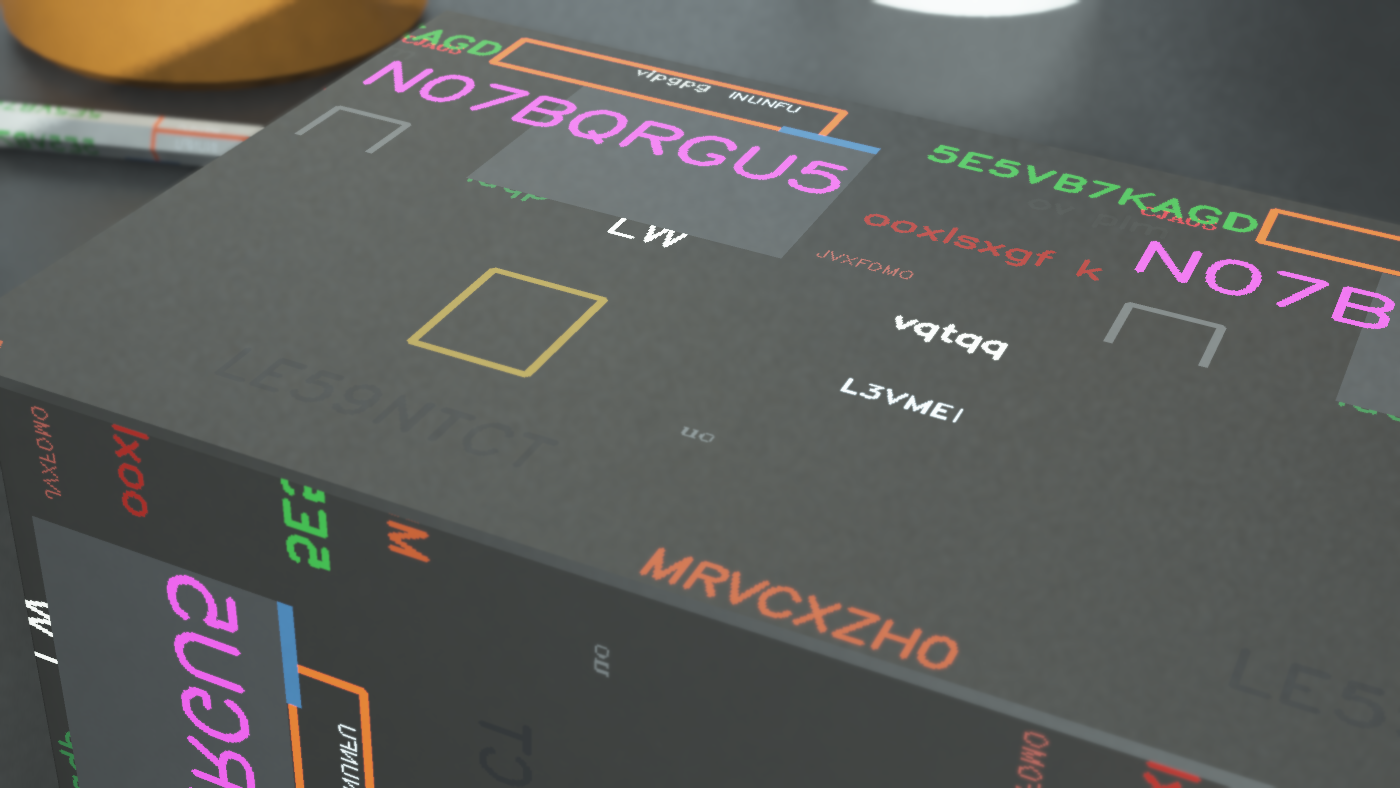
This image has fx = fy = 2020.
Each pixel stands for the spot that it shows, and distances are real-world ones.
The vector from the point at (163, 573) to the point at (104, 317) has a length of one inch.
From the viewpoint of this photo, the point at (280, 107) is eighteen inches away.
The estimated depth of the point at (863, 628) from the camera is seven inches.
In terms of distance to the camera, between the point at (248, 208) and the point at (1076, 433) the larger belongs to the point at (248, 208).
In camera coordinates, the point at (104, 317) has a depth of nine inches.
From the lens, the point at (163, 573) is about eight inches away.
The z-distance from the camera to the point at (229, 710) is nine inches.
